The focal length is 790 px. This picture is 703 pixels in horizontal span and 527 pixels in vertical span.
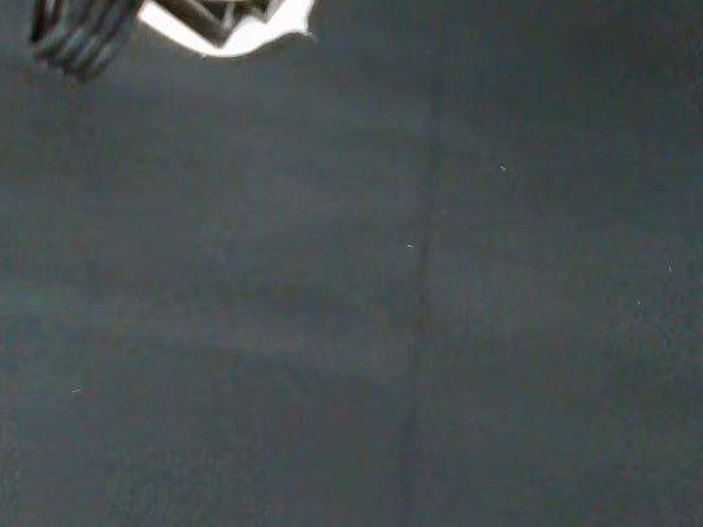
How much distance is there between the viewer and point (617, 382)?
1.033ft

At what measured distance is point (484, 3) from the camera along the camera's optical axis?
387mm

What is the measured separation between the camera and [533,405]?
303 millimetres

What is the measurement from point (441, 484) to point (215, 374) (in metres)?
0.09

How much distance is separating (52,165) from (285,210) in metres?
0.09

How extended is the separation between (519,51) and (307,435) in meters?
0.21

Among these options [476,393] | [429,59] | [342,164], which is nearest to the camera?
[476,393]

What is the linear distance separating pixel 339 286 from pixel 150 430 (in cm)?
8.8

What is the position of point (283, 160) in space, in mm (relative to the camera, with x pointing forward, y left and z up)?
(326, 28, 43)

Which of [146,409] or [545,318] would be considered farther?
[545,318]

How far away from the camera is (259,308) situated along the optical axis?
0.30 m

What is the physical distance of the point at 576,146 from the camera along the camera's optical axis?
14.24 inches

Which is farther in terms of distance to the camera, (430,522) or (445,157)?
(445,157)

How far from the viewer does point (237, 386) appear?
28.2cm

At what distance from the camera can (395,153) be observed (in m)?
0.34

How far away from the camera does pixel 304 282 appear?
30.4cm

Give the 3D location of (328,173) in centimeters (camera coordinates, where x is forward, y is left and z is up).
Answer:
(32.8, 1.0, 3.7)

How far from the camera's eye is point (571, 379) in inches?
12.24

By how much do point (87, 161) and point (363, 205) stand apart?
0.11m

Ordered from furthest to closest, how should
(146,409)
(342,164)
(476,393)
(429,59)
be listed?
(429,59)
(342,164)
(476,393)
(146,409)

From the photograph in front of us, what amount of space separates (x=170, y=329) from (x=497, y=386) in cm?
12.4

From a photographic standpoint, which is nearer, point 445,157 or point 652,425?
point 652,425

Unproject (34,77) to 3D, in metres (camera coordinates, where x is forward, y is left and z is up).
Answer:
(0.317, 0.125, 0.074)
